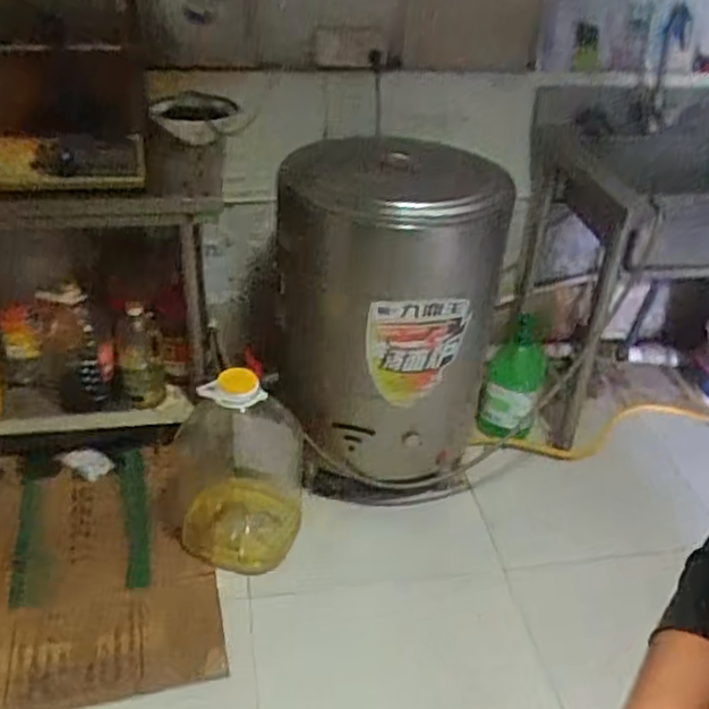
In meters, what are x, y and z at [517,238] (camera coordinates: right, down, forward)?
(0.458, -0.327, 2.120)

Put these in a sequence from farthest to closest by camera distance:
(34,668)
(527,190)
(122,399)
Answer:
(527,190)
(122,399)
(34,668)

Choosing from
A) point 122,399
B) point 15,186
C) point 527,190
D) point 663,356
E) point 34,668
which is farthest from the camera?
point 663,356

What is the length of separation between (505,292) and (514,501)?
0.587 metres

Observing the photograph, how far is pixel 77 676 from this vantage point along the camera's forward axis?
4.847 ft

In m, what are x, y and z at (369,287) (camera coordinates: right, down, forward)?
(0.032, -0.142, 1.582)

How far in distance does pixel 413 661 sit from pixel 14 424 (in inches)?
42.97

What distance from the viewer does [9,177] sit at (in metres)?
1.334

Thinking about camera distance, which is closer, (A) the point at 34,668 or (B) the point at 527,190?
(A) the point at 34,668

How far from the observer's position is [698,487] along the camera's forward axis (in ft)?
6.715

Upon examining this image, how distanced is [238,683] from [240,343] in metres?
0.891

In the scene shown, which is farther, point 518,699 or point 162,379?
point 162,379

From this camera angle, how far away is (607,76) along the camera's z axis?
6.336ft

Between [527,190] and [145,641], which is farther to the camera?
[527,190]

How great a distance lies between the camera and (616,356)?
86.91 inches

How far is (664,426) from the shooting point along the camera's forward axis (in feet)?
6.975

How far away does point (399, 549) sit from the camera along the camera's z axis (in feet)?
5.982

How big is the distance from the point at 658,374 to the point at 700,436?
26.9 centimetres

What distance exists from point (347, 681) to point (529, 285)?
116.9cm

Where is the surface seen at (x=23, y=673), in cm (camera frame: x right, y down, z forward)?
(-65.6, 63.1, 149.0)

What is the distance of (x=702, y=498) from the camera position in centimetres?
203.6

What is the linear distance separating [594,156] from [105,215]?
4.092ft

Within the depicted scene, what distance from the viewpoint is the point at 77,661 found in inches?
59.00
